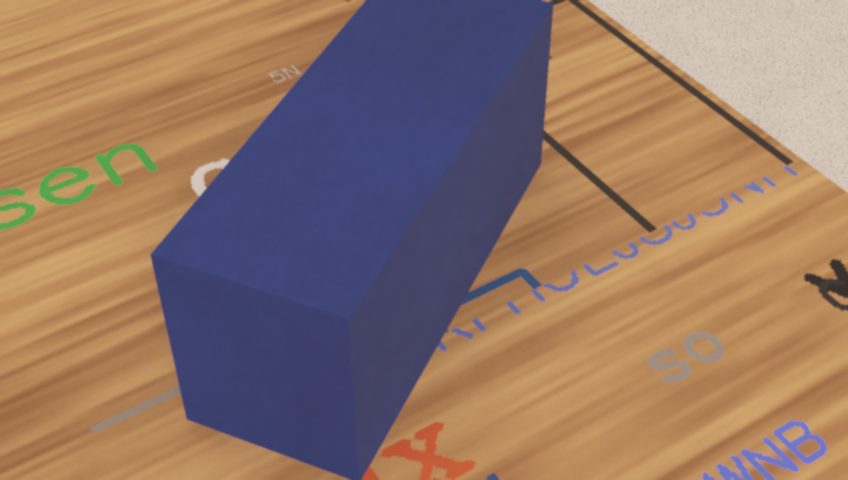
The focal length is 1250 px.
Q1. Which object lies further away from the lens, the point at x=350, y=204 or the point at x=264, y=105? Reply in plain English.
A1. Of the point at x=350, y=204 and the point at x=264, y=105, the one sitting further away is the point at x=264, y=105.

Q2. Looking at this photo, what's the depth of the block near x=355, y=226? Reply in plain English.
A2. The scene depth at the block near x=355, y=226 is 10 inches.

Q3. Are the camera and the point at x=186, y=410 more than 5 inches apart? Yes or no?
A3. yes

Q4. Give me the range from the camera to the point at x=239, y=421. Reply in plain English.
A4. The depth of the point at x=239, y=421 is 11 inches.

